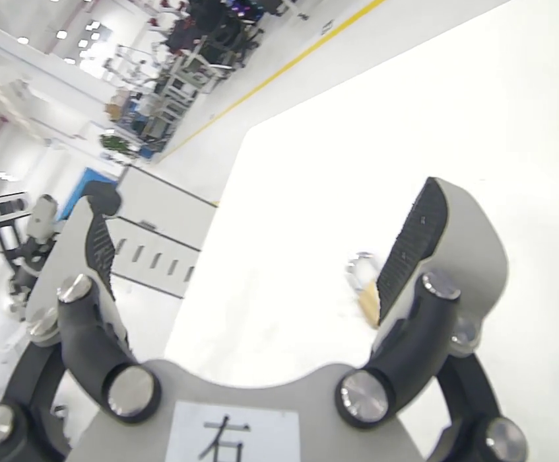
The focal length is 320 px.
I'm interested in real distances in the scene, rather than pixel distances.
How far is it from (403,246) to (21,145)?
6.768 metres

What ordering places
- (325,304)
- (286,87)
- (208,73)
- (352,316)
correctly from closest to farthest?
(352,316), (325,304), (286,87), (208,73)

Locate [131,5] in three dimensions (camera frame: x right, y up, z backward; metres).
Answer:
(-2.752, 4.255, -4.978)

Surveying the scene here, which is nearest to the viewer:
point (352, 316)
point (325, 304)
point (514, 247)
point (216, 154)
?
point (514, 247)

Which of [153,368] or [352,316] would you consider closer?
[153,368]

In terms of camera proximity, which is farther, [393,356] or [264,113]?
[264,113]

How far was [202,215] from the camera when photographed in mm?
2554

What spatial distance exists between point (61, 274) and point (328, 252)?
1.096 ft

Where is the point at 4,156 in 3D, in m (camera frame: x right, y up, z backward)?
(-4.824, 1.238, -4.650)

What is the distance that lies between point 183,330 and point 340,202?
45.5cm

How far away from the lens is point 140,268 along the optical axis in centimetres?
223.7

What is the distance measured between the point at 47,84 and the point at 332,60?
4.499 meters

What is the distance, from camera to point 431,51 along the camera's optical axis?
1.211 ft

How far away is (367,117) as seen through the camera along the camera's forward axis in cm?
42.2

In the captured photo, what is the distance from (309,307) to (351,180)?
16.3 cm

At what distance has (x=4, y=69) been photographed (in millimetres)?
3505

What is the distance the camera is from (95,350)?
0.217 ft

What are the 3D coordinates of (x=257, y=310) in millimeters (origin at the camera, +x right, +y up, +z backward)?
(-31, -113, -477)

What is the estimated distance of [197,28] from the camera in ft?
12.611

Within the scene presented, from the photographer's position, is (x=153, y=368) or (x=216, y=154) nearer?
(x=153, y=368)

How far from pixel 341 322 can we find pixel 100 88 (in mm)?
5578

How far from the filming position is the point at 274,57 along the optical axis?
10.193 feet

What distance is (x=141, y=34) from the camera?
16.400 feet
